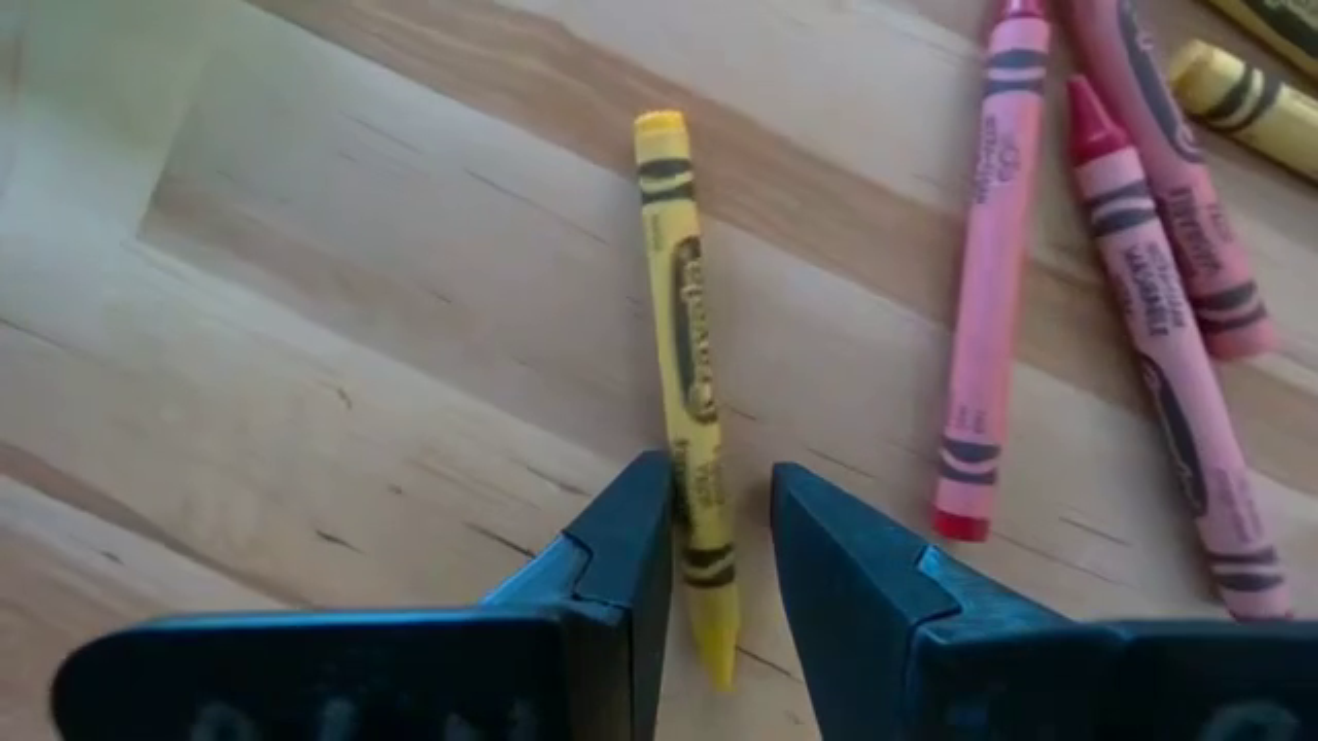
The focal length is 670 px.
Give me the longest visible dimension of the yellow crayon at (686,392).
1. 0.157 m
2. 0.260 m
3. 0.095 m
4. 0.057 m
3
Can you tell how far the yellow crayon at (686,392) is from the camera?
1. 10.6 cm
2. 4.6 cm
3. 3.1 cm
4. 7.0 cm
1
